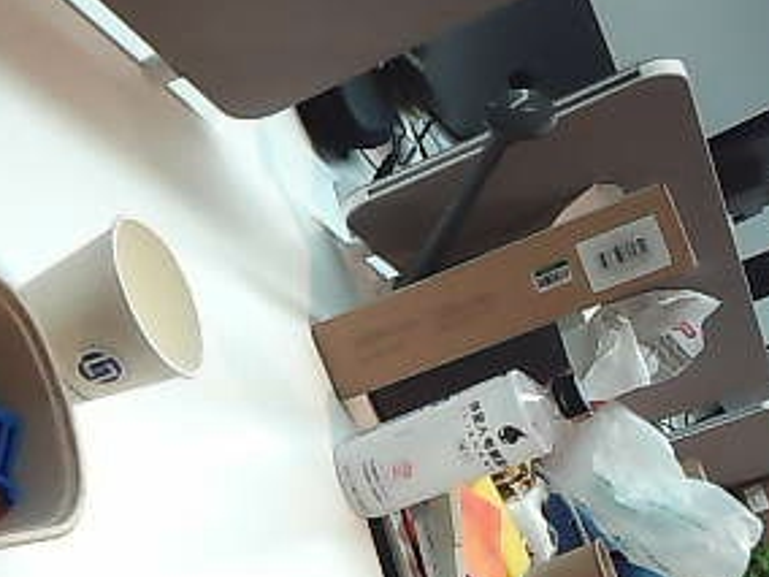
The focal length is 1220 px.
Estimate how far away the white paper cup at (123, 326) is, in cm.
50.9
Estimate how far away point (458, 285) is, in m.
0.968
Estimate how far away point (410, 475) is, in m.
0.909
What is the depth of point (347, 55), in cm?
88.7
